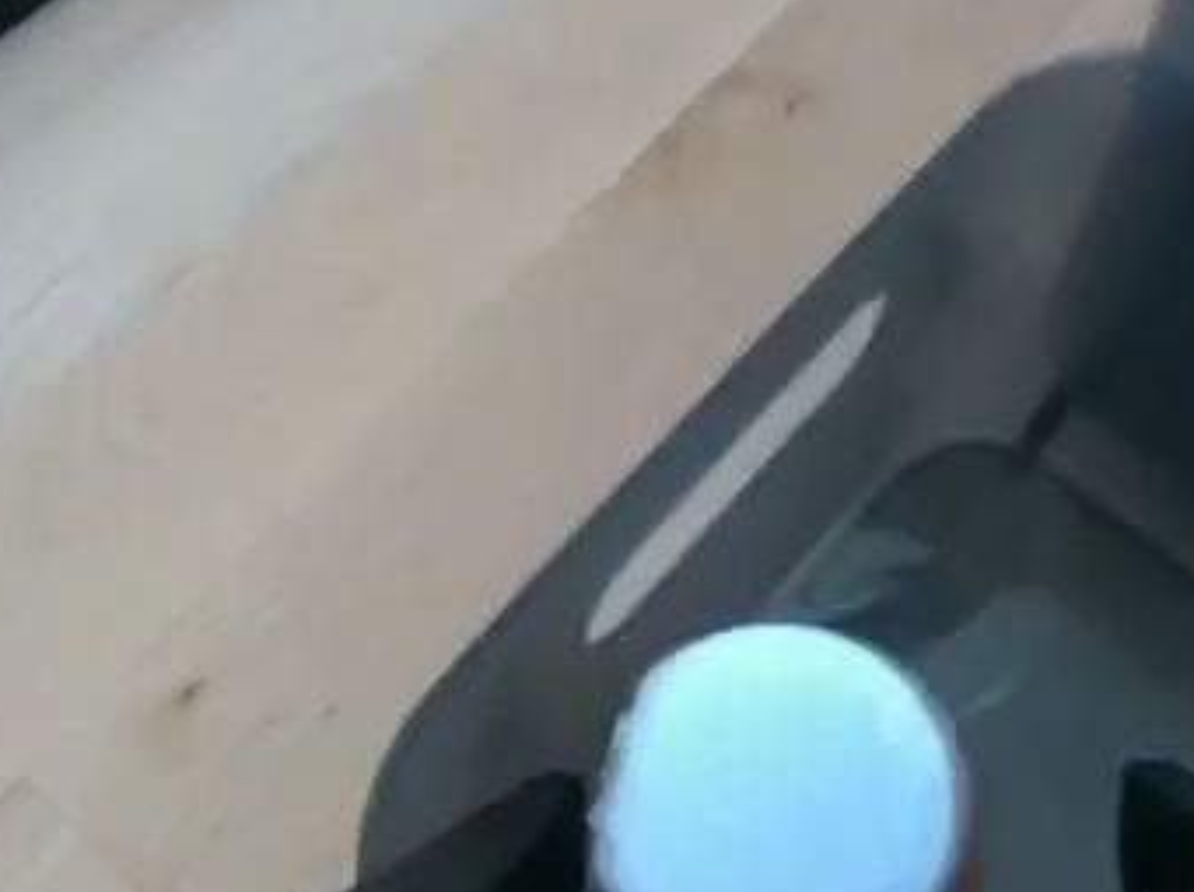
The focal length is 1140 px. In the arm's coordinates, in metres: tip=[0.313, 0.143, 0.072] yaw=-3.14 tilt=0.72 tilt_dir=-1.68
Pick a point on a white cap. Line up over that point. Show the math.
White cap: at (667, 844)
Where the gripper would land: (845, 805)
Error right in the picture ≈ -0.018 m
Error up in the picture ≈ -0.005 m
Picture right, in the arm's axes = (cos(yaw), sin(yaw)) = (cos(-3.14), sin(-3.14)) = (-1.000, -0.002)
Picture up, in the arm's axes = (-sin(yaw), cos(yaw)) = (0.002, -1.000)
Move = error right × picture right + error up × picture up = -0.018 × (-1.000, -0.002) + (-0.005) × (0.002, -1.000) = (0.018, 0.005) m
Target = tip + move = (0.313, 0.143) + (0.018, 0.005) = (0.331, 0.148) m
Distance to move = √(0.018² + 0.005²) = 0.019 m
Lined up before the move (within 0.02 m)? 0.019 < 0.02, so yes
